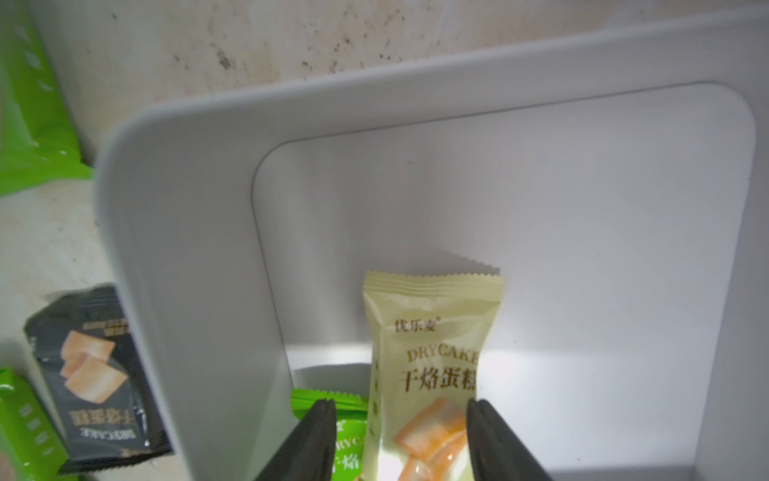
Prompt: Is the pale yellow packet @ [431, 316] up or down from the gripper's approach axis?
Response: Up

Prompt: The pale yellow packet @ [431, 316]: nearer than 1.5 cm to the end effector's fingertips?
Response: No

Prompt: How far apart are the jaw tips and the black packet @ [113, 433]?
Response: 13.2 cm

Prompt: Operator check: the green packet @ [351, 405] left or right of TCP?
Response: Left

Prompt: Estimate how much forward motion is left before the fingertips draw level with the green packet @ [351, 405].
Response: 1.0 cm

